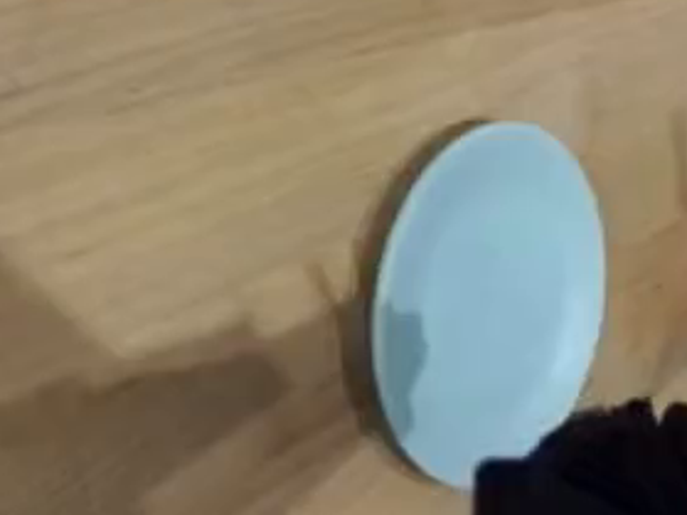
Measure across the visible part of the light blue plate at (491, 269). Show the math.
True span ≈ 11.4 cm
Opposite edges: (444, 481), (532, 127)
Apparent span = sqrt((532 - 444)^2 + (481 - 127)^2) = 365 px
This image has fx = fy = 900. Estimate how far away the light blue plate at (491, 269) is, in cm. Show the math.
Distance = focal length * true span / apparent span = 900 * 11.4 / 365 = 28.1 cm
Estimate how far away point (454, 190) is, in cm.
26.2
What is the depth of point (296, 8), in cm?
21.4
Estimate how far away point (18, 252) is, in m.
0.174
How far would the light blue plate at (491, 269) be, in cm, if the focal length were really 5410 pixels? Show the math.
Distance = focal length * true span / apparent span = 5410 * 11.4 / 365 = 169.0 cm
